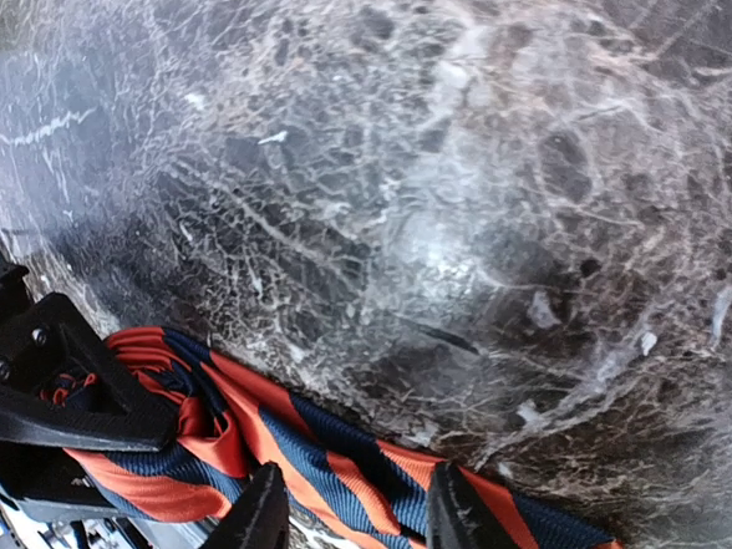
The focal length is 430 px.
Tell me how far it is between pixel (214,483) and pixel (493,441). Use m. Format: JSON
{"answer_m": 0.093}
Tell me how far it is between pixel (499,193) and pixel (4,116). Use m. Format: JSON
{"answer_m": 0.352}
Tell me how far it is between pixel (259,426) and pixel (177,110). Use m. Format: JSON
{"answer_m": 0.092}
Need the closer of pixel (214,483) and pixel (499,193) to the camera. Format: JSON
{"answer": "pixel (499,193)"}
